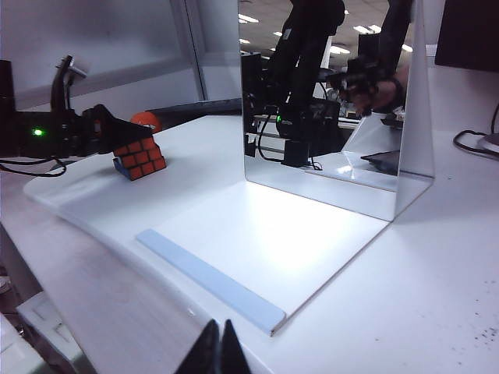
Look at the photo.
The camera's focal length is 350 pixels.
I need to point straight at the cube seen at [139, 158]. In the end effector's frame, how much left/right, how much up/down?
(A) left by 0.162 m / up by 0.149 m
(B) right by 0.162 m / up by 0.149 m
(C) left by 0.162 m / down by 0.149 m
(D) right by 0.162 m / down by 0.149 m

C

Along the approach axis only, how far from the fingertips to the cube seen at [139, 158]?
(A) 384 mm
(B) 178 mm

A

